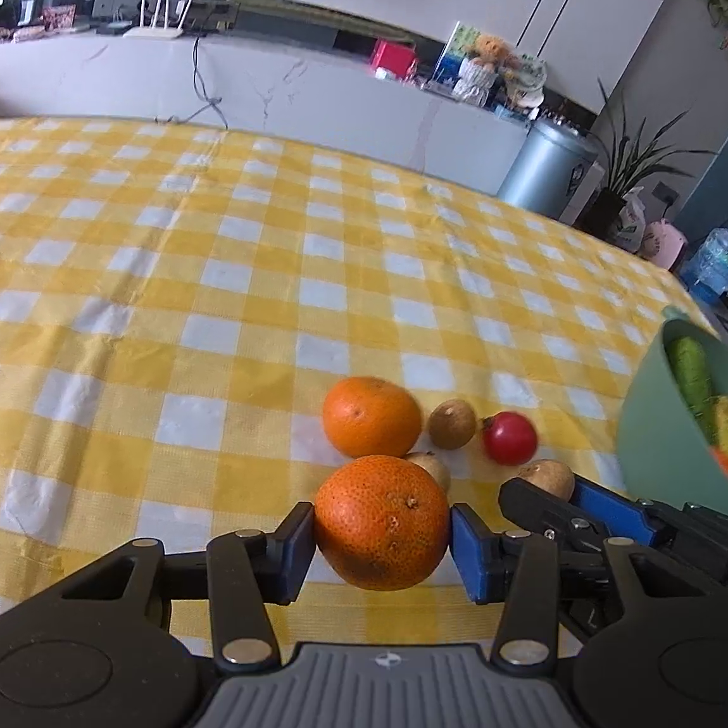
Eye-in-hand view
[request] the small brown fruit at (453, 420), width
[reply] Approx. 27 mm
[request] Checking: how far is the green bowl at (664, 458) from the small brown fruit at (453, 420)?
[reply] Approx. 121 mm
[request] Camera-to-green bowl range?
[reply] Approx. 227 mm
